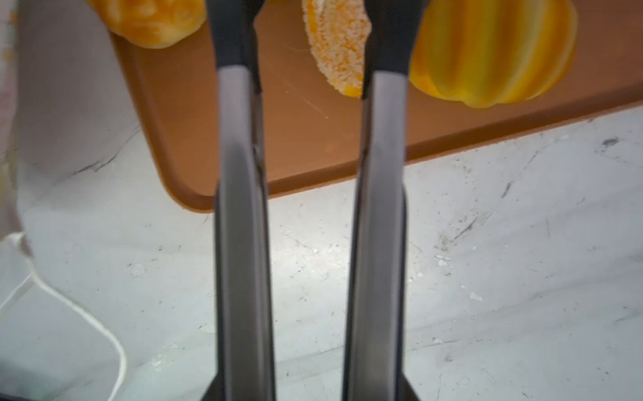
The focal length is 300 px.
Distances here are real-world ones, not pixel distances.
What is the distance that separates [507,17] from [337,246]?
0.17 m

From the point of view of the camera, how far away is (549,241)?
22.8cm

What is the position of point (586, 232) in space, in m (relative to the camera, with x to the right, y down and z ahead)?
(0.181, 0.019, 0.222)

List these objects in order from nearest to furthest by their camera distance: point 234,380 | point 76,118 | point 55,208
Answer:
point 234,380 → point 76,118 → point 55,208

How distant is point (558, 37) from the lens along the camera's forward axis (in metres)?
0.15

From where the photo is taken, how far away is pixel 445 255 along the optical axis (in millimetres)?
241

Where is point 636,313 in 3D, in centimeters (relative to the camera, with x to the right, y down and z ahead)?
(22.1, 7.3, 23.5)

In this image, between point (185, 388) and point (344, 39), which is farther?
point (185, 388)

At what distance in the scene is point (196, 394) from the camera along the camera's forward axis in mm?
320

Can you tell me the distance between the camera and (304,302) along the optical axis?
270mm

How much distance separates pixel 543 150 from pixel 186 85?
0.26 m

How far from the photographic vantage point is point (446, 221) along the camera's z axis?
0.23 metres

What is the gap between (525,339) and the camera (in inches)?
9.93

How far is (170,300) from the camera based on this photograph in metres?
0.29

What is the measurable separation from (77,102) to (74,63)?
3.0 cm

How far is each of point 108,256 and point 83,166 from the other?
0.272ft

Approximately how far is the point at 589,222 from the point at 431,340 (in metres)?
0.14

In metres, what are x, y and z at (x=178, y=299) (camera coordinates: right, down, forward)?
(-0.136, 0.087, 0.289)

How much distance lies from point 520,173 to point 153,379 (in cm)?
38.0

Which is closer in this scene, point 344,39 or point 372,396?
point 372,396

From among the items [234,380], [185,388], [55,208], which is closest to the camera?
[234,380]

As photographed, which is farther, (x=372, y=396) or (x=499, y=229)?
(x=499, y=229)

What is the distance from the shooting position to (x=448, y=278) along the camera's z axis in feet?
0.81
